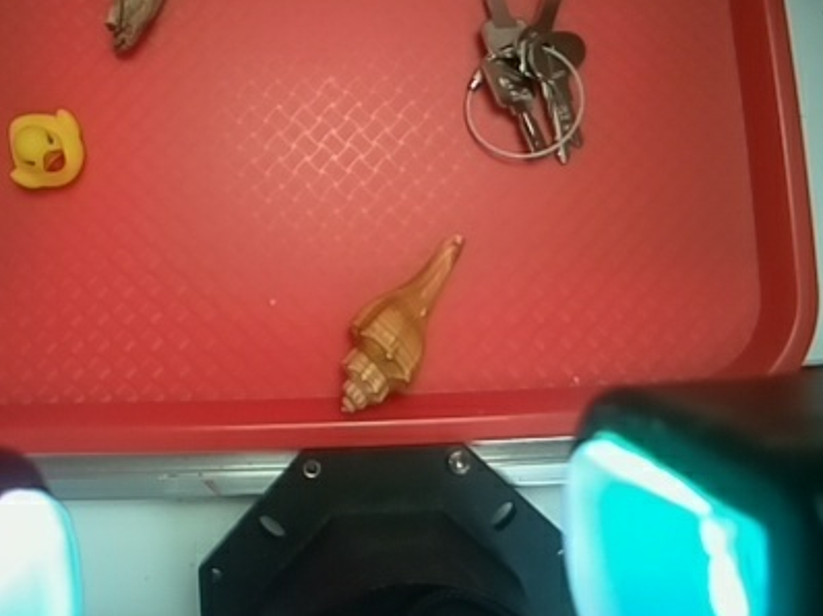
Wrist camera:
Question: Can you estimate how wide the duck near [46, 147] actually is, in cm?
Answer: 3.0 centimeters, roughly.

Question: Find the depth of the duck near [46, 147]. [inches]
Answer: The duck near [46, 147] sits about 11.1 inches away.

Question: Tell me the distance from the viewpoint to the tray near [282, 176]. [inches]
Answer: It's roughly 11.7 inches from the lens.

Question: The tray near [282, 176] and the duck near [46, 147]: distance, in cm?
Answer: I'd say 9.9 centimeters.

